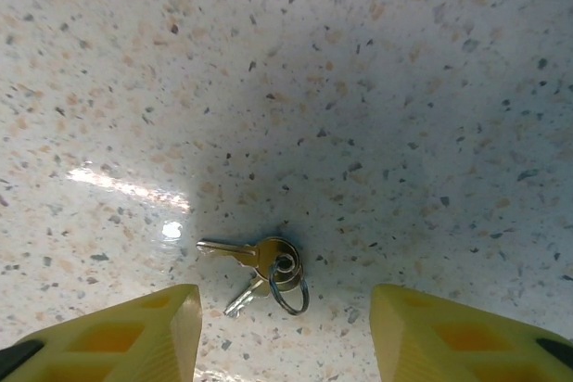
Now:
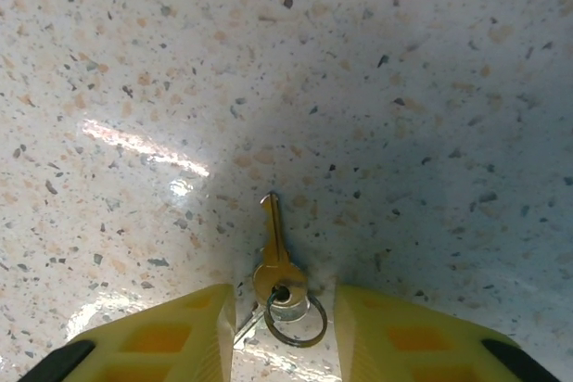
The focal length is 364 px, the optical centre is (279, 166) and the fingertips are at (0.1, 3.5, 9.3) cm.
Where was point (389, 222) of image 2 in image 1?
[282, 197]
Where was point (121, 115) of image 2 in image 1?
[56, 131]
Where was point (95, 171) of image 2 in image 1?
[39, 182]
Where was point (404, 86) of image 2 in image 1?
[272, 84]
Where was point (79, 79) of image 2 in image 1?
[19, 105]
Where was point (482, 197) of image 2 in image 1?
[350, 167]
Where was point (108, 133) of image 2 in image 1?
[47, 148]
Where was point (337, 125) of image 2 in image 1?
[227, 120]
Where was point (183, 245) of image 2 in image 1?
[118, 238]
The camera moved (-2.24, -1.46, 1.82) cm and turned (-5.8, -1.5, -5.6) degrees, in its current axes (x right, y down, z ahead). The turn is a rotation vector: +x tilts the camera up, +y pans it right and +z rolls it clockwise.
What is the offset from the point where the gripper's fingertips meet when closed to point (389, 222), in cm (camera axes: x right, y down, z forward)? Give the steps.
In image 1: (282, 197)
Lens distortion: small
With the camera's turn undone = (282, 197) rotated by (5.8, 1.5, 5.6) degrees = (290, 161)
Parallax in x = 290 − 389 = -99 px
Pixels from centre = 290 − 279 = 11 px
Depth = (focal length × move right − pixels from centre × move ahead) / parallax = (364 × (-2.24) − 11 × 1.82) / (-99) = (-815.36 − 20.02) / (-99) = -835.38 / (-99) = 8.4 cm
Right of the camera = (x − centre x) × depth / focal length = (389 − 279) × 8.4 / 364 = 2.5 cm
Down from the camera = (y − centre y) × depth / focal length = (222 − 166) × 8.4 / 364 = 1.3 cm
From the fingertips = (right, down, depth) − fingertips = (2.5, 1.3, 8.4) − (0.1, 3.5, 9.3) = (2.4, -2.2, -0.9) cm
Between the fingers? no
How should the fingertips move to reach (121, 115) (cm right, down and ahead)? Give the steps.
In image 1: (56, 131)
Lens distortion: small
With the camera's turn undone = (56, 131) rotated by (5.8, 1.5, 5.6) degrees = (71, 73)
Parallax in x = 71 − 121 = -50 px
Pixels from centre = 71 − 279 = -208 px
Depth = (focal length × move right − pixels from centre × move ahead) / parallax = (364 × (-2.24) − (-208) × 1.82) / (-50) = (-815.36 − (-378.56)) / (-50) = -436.8 / (-50) = 8.7 cm
Right of the camera = (x − centre x) × depth / focal length = (121 − 279) × 8.7 / 364 = -3.8 cm
Down from the camera = (y − centre y) × depth / focal length = (115 − 166) × 8.7 / 364 = -1.2 cm
From the fingertips = (right, down, depth) − fingertips = (-3.8, -1.2, 8.7) − (0.1, 3.5, 9.3) = (-3.9, -4.7, -0.6) cm
Between the fingers? no
